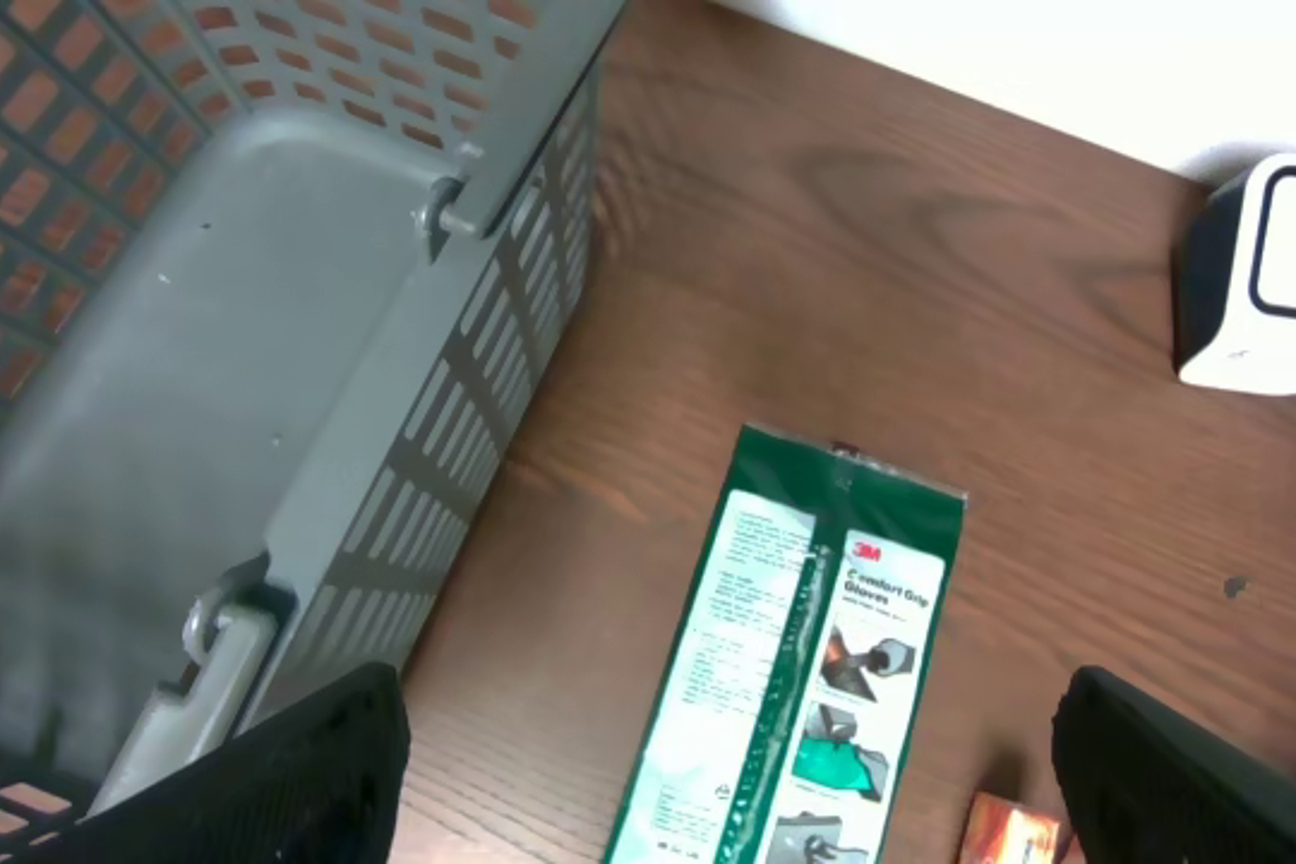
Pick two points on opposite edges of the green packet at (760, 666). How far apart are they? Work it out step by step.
Physical size ≈ 13.5 cm
Edges: (675, 640), (913, 715)
Apparent size = sqrt((913 - 675)^2 + (715 - 640)^2) = 250 px
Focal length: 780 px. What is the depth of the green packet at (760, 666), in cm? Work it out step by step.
Depth = focal length * physical size / apparent size = 780 * 13.5 / 250 = 42.1 cm
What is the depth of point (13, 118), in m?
0.338
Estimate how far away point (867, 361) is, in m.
0.478
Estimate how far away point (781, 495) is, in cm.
44.8
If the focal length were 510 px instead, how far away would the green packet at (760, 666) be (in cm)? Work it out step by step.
Depth = focal length * physical size / apparent size = 510 * 13.5 / 250 = 27.5 cm
